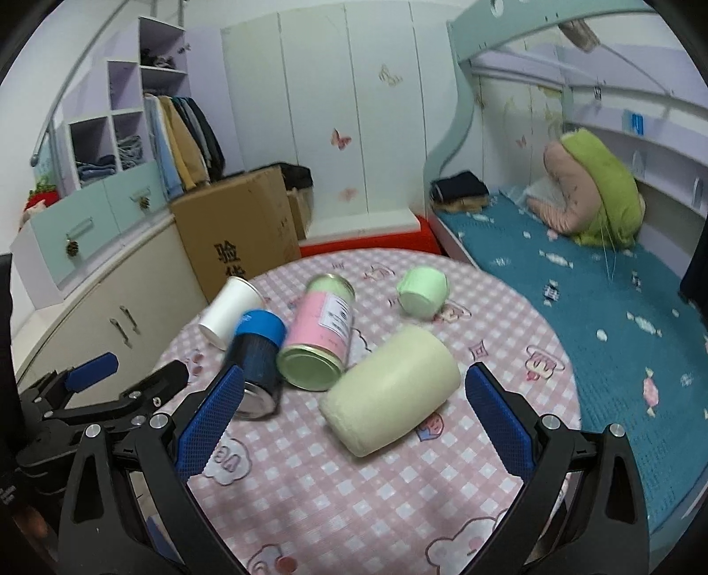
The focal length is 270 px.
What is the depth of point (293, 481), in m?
0.190
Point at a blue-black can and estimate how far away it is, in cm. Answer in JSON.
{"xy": [254, 362], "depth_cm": 24.3}
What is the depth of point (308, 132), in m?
1.419
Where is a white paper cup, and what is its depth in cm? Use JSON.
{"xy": [228, 312], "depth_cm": 33.7}
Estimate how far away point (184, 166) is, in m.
1.004
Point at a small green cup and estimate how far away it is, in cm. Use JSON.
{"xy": [422, 291], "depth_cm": 31.8}
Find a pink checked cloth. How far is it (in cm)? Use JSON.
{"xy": [376, 508], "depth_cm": 16.2}
